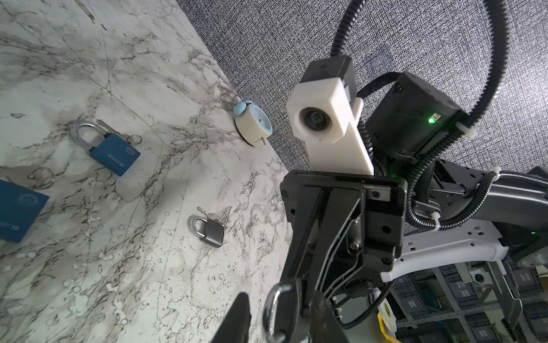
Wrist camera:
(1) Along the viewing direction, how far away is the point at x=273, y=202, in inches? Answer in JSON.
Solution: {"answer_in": 19.6}
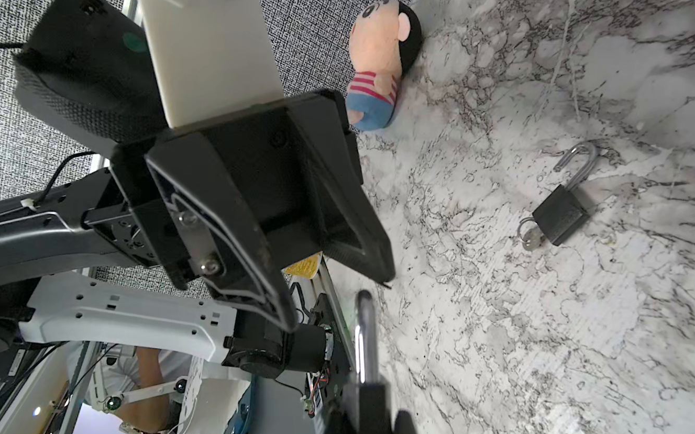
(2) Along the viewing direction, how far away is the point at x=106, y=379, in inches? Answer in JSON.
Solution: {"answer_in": 37.2}
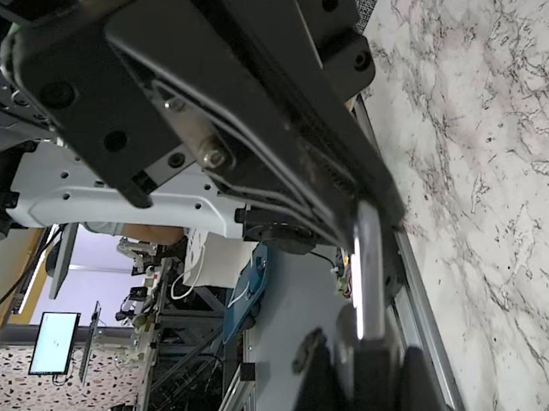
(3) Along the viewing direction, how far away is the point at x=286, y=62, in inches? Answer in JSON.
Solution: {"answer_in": 4.0}
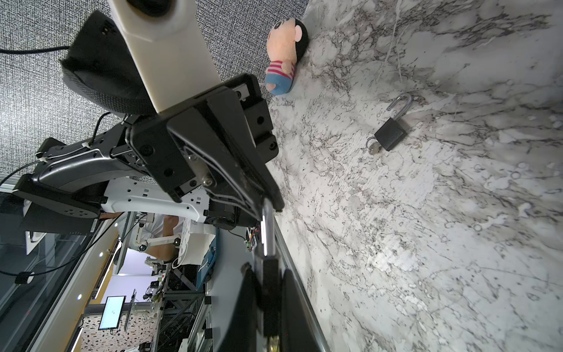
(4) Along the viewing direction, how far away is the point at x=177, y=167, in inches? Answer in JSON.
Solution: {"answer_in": 5.7}
